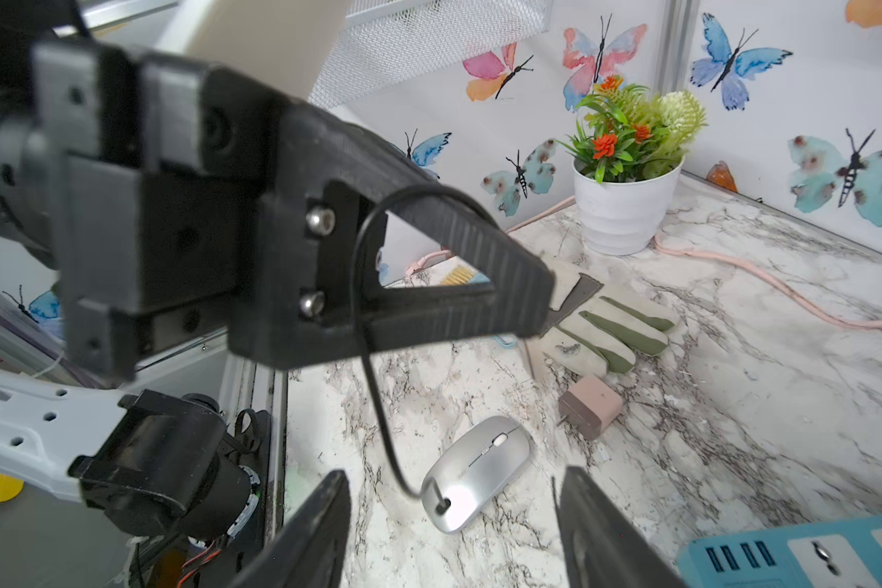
The TCP must translate sideways to align with the grey oval wireless mouse, by 3.5 centimeters right.
The end effector points straight at the blue power strip after shifting 22.3 centimeters right and 15.4 centimeters down.
Compared with the jaws, the potted plant is off to the right.
The fingertips would come level with the grey oval wireless mouse after a forward move of 15.6 centimeters.
In the tool frame, the potted plant's up/down displacement from the approach line is 5.6 centimeters up.
